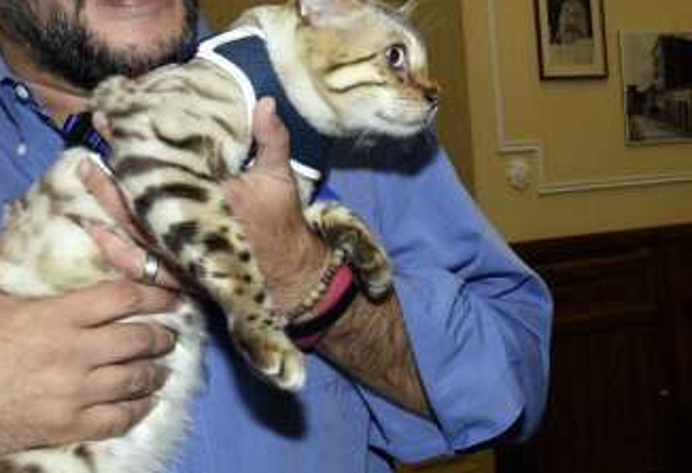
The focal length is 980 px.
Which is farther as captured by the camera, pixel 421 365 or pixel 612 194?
pixel 612 194

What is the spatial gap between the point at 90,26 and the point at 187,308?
0.36 meters

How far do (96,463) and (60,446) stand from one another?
0.05 meters

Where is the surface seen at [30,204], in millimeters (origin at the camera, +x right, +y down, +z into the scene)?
(-360, -36, 1110)

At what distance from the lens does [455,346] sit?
45.1 inches

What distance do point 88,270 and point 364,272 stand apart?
1.01 ft

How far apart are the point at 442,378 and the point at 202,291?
30cm

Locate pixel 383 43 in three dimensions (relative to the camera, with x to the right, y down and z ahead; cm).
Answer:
(5, -27, 136)

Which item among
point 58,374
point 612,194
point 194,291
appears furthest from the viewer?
point 612,194

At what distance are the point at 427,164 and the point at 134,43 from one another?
41 cm

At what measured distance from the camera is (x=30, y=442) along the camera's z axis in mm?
977

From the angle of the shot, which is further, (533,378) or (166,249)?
(533,378)

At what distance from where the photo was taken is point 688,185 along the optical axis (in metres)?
4.62

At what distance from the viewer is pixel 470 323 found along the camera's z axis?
1.16 m

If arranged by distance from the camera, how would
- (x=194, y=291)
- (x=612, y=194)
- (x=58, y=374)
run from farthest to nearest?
(x=612, y=194) > (x=194, y=291) > (x=58, y=374)

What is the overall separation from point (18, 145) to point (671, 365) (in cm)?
377

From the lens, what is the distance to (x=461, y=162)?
3.83 metres

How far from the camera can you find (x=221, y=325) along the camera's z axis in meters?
1.18

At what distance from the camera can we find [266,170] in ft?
3.46

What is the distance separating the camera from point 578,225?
4292 millimetres

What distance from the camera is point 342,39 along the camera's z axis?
1359mm

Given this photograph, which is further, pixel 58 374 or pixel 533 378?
pixel 533 378

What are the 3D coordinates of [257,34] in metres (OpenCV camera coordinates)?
(-0.11, -0.26, 1.25)
